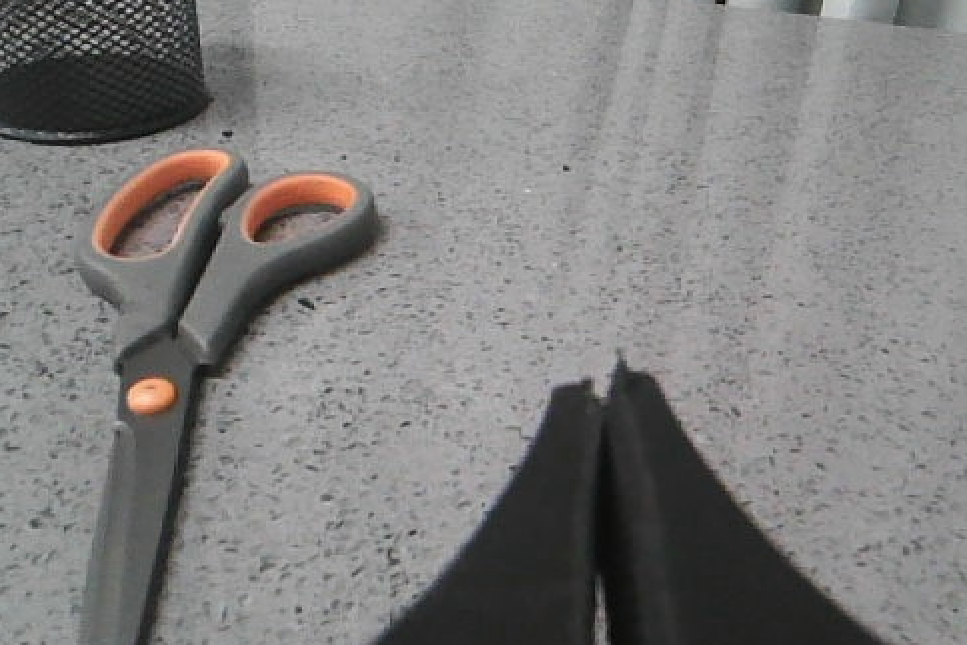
The depth of the scissors near (186, 298) is 0.255 meters.
To be in line with the scissors near (186, 298), the fingertips should slide 0.108 meters to the left.
